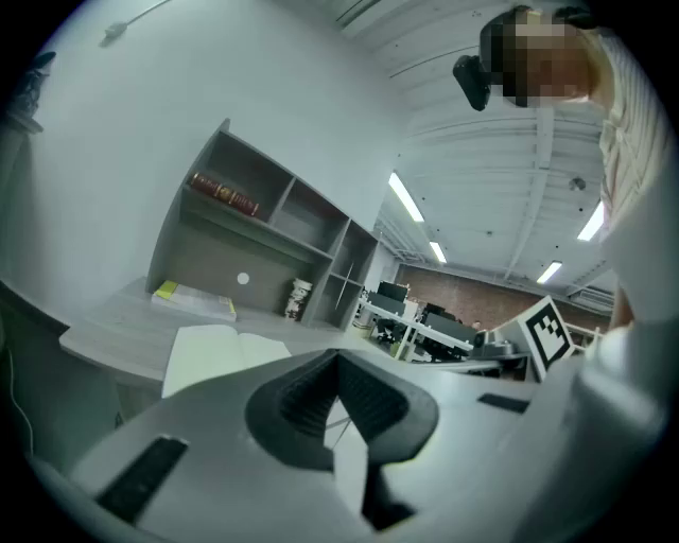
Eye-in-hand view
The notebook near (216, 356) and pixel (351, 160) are 41.5 inches apart.
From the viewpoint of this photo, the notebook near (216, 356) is 10.3 inches away.
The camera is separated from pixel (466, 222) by 99.0 inches.
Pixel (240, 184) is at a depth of 20.1 inches.
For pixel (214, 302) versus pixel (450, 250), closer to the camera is pixel (214, 302).
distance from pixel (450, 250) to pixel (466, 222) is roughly 57.8 inches
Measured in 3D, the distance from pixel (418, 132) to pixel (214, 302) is 94.8 inches.
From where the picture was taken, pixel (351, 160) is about 32.7 inches away.
